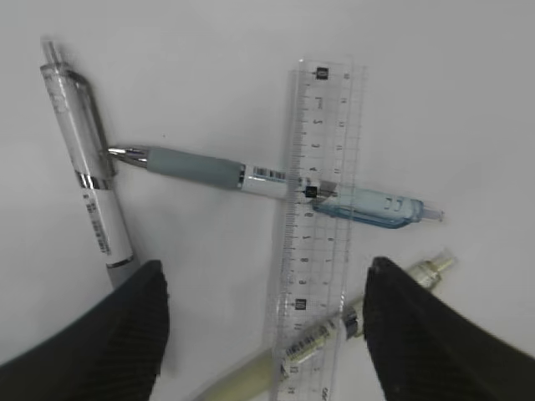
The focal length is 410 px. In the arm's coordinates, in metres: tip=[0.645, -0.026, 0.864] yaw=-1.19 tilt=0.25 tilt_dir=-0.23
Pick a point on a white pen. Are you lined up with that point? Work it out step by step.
White pen: pixel (92, 209)
Where the gripper would land: (241, 209)
Gap right in the picture ≈ -0.061 m
Gap up in the picture ≈ 0.005 m
Picture right, in the arm's axes = (cos(yaw), sin(yaw)) = (cos(-1.19), sin(-1.19)) = (0.372, -0.928)
Picture up, in the arm's axes = (-sin(yaw), cos(yaw)) = (0.928, 0.372)
Move = gap right × picture right + gap up × picture up = -0.061 × (0.372, -0.928) + 0.005 × (0.928, 0.372) = (-0.018, 0.058) m
Target = tip + move = (0.645, -0.026) + (-0.018, 0.058) = (0.627, 0.032) m
Length of the move = √((-0.018)² + 0.058²) = 0.061 m
Lined up (within 0.02 m)? 0.061 ≥ 0.02, so no
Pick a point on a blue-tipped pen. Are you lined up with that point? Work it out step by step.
Blue-tipped pen: pixel (276, 178)
Where the gripper would land: (241, 209)
Gap right in the picture ≈ 0.015 m
Gap up in the picture ≈ 0.016 m
Picture right, in the arm's axes = (cos(yaw), sin(yaw)) = (cos(-1.19), sin(-1.19)) = (0.372, -0.928)
Picture up, in the arm's axes = (-sin(yaw), cos(yaw)) = (0.928, 0.372)
Move = gap right × picture right + gap up × picture up = 0.015 × (0.372, -0.928) + 0.016 × (0.928, 0.372) = (0.020, -0.008) m
Target = tip + move = (0.645, -0.026) + (0.020, -0.008) = (0.665, -0.034) m
Length of the move = √(0.020² + (-0.008)²) = 0.022 m
Lined up (within 0.02 m)? 0.022 ≥ 0.02, so no
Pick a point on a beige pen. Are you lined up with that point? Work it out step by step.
Beige pen: pixel (318, 338)
Where the gripper would land: (241, 209)
Gap right in the picture ≈ 0.033 m
Gap up in the picture ≈ -0.058 m
Picture right, in the arm's axes = (cos(yaw), sin(yaw)) = (cos(-1.19), sin(-1.19)) = (0.372, -0.928)
Picture up, in the arm's axes = (-sin(yaw), cos(yaw)) = (0.928, 0.372)
Move = gap right × picture right + gap up × picture up = 0.033 × (0.372, -0.928) + (-0.058) × (0.928, 0.372) = (-0.042, -0.052) m
Target = tip + move = (0.645, -0.026) + (-0.042, -0.052) = (0.603, -0.078) m
Length of the move = √((-0.042)² + (-0.052)²) = 0.067 m
Lined up (within 0.02 m)? 0.067 ≥ 0.02, so no
